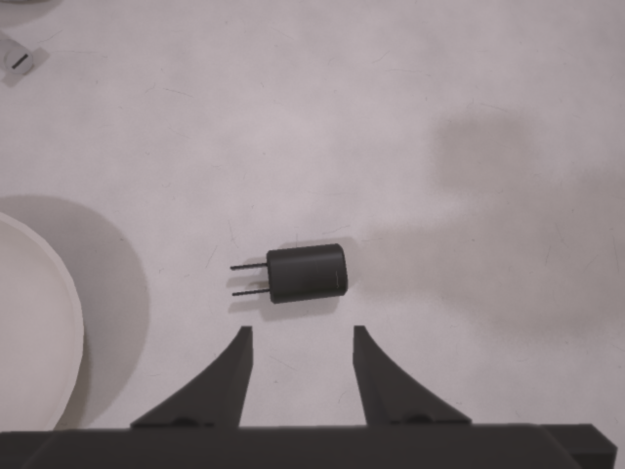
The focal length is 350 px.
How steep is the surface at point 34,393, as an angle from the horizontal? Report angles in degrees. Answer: 27 deg
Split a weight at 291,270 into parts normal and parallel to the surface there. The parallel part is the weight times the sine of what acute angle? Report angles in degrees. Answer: 0 deg
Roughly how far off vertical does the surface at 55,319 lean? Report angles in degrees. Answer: 61 deg
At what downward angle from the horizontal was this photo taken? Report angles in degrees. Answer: 77 deg
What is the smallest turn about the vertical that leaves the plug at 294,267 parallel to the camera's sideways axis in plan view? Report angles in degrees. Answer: 7 deg
